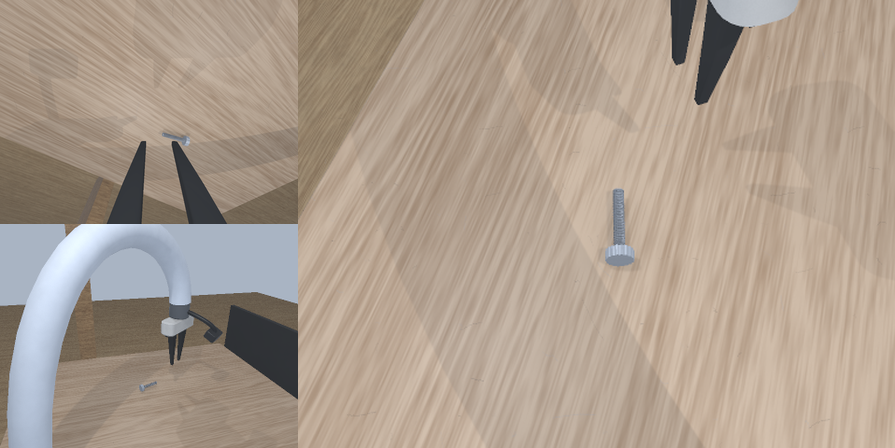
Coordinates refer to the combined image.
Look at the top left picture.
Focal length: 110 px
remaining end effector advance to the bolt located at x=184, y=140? 9.7 centimeters
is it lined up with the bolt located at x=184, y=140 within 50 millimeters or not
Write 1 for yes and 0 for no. 0
